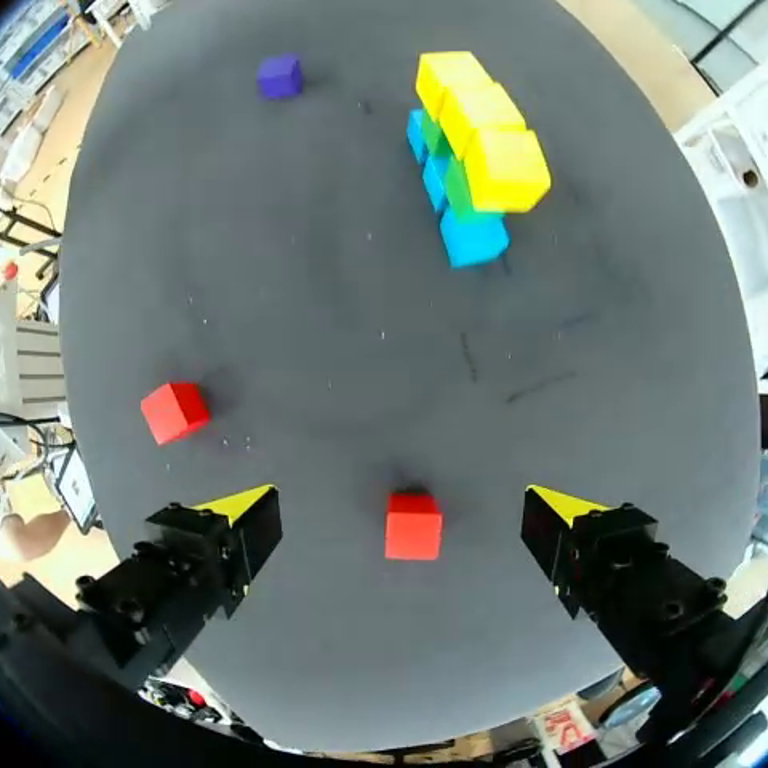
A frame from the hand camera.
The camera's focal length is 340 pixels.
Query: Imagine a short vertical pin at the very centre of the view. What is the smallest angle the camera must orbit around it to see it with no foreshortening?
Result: 88 degrees
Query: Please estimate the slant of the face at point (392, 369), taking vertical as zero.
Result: 90 degrees
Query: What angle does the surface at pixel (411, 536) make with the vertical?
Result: 88 degrees
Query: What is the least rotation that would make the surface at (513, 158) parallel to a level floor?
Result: 3 degrees
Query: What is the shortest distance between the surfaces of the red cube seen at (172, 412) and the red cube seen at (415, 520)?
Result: 123 millimetres
